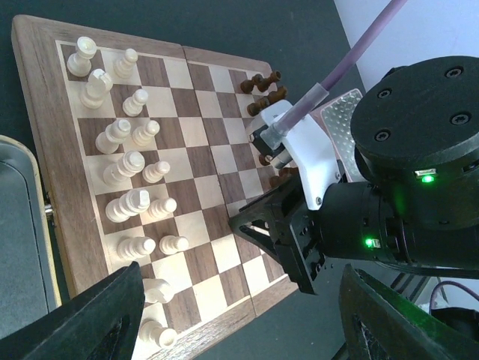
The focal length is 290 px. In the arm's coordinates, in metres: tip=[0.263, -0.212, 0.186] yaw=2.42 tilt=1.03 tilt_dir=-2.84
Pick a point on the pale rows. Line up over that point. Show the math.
Pale rows: pixel (123, 169)
Spot straight below the gripper: (100, 288)
Error right in the image ≈ -0.009 m (measured parallel to the ground, though from here the point appears right of the landing spot)
Error up in the image ≈ 0.076 m
Image right, in the arm's axes = (cos(yaw), sin(yaw)) = (cos(2.42), sin(2.42)) = (-0.751, 0.661)
Image up, in the arm's axes = (-sin(yaw), cos(yaw)) = (-0.661, -0.751)
Move = error right · image right + error up · image up = -0.009 · (-0.751, 0.661) + 0.076 · (-0.661, -0.751) = (-0.043, -0.063) m
New position = tip + move = (0.263, -0.212) + (-0.043, -0.063) = (0.220, -0.275) m
Length of the move = √((-0.043)² + (-0.063)²) = 0.076 m
Lined up already (within 0.02 m)? 0.076 ≥ 0.02, so no
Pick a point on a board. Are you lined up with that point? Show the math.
Board: pixel (45, 150)
Spot straight below the gripper: (100, 288)
Error right in the image ≈ -0.055 m
Error up in the image ≈ 0.089 m
Image right, in the arm's axes = (cos(yaw), sin(yaw)) = (cos(2.42), sin(2.42)) = (-0.751, 0.661)
Image up, in the arm's axes = (-sin(yaw), cos(yaw)) = (-0.661, -0.751)
Move = error right · image right + error up · image up = -0.055 · (-0.751, 0.661) + 0.089 · (-0.661, -0.751) = (-0.018, -0.103) m
New position = tip + move = (0.263, -0.212) + (-0.018, -0.103) = (0.245, -0.315) m
Length of the move = √((-0.018)² + (-0.103)²) = 0.105 m
Lined up (within 0.02 m)? 0.105 ≥ 0.02, so no
